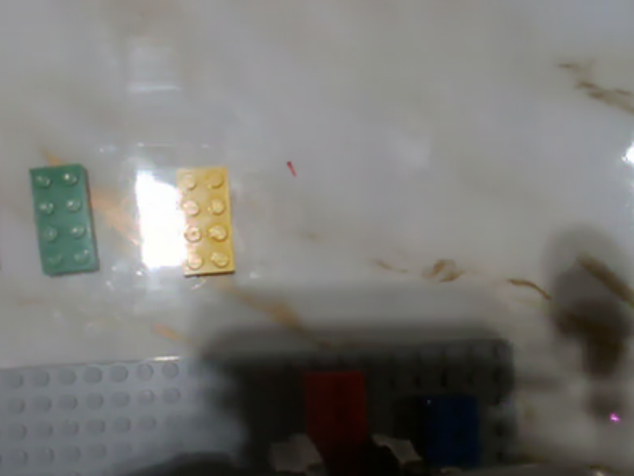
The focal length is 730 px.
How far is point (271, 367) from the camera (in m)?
0.23
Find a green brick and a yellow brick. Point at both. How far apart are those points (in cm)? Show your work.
Green brick: at (66, 242), depth ≈ 22.1 cm
Yellow brick: at (204, 184), depth ≈ 22.2 cm
Gap across the image ≈ 4.5 cm
Depth gap = 22.2 − 22.1 = 0.1 cm
Distance = √(gap across the image² + depth gap²) = √(4.5² + 0.1²) = 4.5 cm
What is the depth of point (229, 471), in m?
0.23
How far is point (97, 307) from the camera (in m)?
0.23
